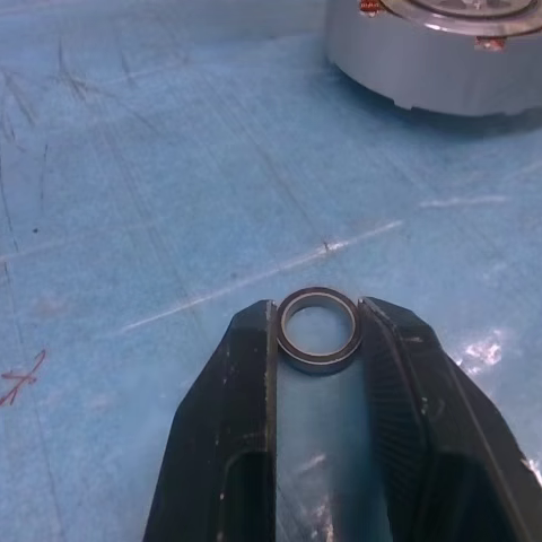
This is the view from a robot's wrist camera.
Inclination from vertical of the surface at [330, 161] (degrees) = 90
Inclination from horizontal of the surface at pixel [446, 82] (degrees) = 83
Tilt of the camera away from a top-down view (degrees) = 36
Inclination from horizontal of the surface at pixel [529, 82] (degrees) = 88
